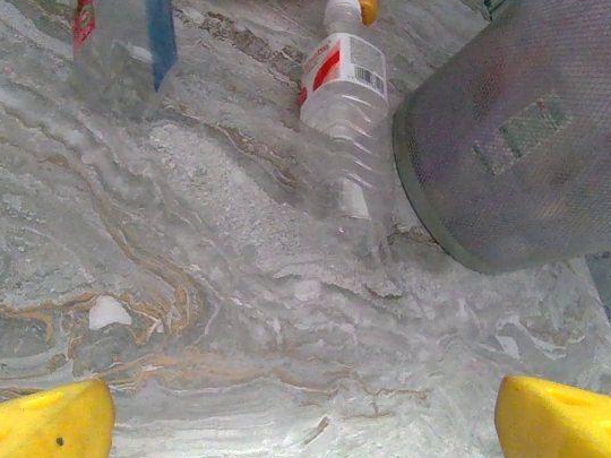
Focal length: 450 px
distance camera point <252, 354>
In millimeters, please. 274 mm
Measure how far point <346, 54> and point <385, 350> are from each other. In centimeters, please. 22.3 cm
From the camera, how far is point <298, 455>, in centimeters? 26.9 cm
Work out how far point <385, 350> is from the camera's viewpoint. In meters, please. 0.336 m
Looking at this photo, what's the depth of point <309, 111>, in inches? 13.5 in
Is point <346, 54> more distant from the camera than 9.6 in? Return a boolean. true
